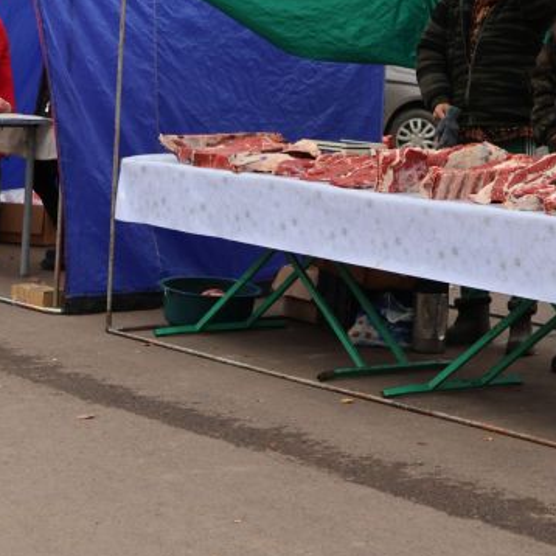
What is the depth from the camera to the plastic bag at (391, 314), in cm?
859.4
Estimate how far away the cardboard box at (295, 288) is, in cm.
927.3
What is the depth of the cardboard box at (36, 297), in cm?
953.9
